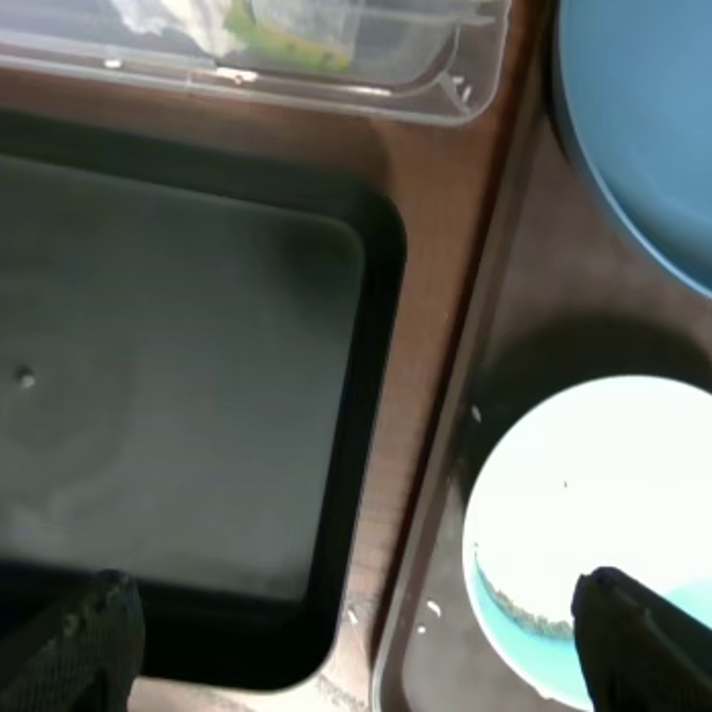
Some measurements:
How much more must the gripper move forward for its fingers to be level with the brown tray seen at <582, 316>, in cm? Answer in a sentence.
Only counting the approach direction, the brown tray seen at <582, 316> is forward of the fingertip plane by 19.3 centimeters.

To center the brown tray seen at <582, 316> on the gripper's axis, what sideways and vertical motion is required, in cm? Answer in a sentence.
To center the brown tray seen at <582, 316> on the tool axis, the gripper moves 9.8 centimeters to the right and 3.1 centimeters down.

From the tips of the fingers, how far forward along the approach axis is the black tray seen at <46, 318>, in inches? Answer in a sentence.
To be level with the black tray seen at <46, 318>, the gripper must still advance 6.9 inches.

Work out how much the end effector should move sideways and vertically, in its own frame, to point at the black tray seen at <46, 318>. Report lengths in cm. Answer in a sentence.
The alignment correction needed for the black tray seen at <46, 318> in the gripper's frame is 12.2 centimeters to the left and 2.6 centimeters down.

